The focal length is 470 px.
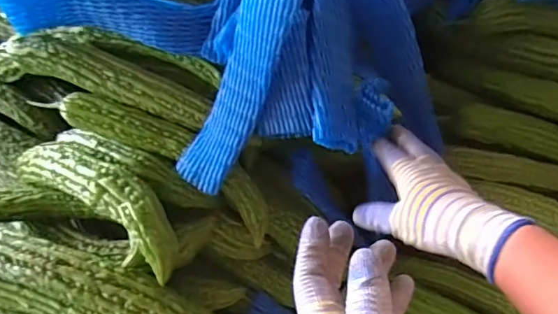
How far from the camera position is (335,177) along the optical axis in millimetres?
634

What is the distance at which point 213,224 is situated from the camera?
522mm

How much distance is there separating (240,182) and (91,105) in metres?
0.176

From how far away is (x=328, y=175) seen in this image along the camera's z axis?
635mm

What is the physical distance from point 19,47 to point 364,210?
39.3cm

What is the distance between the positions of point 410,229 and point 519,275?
3.68 inches

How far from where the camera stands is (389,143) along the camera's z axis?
45.1 centimetres

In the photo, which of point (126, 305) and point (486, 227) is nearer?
point (486, 227)

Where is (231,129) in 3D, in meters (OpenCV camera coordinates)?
(-0.046, -0.026, 0.464)

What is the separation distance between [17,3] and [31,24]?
0.080ft

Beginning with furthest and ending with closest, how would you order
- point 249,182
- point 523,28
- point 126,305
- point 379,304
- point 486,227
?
point 523,28 → point 249,182 → point 126,305 → point 486,227 → point 379,304

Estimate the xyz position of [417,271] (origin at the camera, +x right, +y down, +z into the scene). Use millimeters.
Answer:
(176, 146, 578)

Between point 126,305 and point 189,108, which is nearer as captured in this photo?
point 126,305

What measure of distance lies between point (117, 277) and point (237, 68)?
231 millimetres

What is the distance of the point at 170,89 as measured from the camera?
1.656 feet

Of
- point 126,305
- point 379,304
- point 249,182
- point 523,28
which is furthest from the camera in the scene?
point 523,28

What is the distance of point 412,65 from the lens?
0.523 meters

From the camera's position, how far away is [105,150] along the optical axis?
51.0 centimetres

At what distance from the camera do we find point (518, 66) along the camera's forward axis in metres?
0.578

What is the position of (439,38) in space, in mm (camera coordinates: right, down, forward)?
(202, -148, 589)

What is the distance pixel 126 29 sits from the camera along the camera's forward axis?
1.622 feet

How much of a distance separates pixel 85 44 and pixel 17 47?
2.65 inches

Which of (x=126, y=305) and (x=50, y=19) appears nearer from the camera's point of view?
(x=126, y=305)
